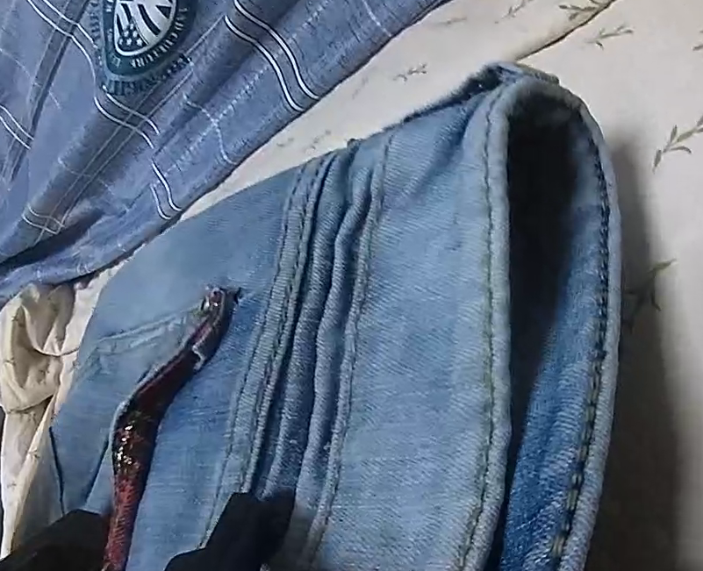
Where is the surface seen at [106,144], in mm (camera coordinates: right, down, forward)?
(-225, -136, 452)

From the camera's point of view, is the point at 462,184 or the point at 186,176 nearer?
the point at 462,184

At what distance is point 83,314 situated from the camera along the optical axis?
0.504m

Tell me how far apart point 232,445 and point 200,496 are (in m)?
0.017

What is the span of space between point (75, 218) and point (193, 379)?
445 mm

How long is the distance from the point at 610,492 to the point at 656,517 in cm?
1.3

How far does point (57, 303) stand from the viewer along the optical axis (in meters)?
0.542

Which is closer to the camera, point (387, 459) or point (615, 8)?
point (387, 459)

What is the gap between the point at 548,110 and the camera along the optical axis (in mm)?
124

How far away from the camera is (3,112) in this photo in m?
0.509

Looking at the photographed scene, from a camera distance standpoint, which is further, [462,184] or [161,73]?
[161,73]

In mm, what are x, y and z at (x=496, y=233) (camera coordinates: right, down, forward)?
(29, -11, 107)

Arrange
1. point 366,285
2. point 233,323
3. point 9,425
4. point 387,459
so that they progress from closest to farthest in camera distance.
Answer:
point 387,459, point 366,285, point 233,323, point 9,425

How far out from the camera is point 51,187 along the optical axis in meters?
0.471

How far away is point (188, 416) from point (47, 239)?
0.490 metres

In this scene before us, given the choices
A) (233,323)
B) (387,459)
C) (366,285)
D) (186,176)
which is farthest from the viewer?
(186,176)

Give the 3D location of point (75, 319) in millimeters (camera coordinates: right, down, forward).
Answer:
(-292, 28, 518)

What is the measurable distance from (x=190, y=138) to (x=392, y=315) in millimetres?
364

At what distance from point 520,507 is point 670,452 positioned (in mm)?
41

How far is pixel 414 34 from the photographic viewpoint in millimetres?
310

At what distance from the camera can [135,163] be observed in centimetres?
46.5

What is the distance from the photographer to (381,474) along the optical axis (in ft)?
0.334

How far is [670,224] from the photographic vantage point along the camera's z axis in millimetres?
124
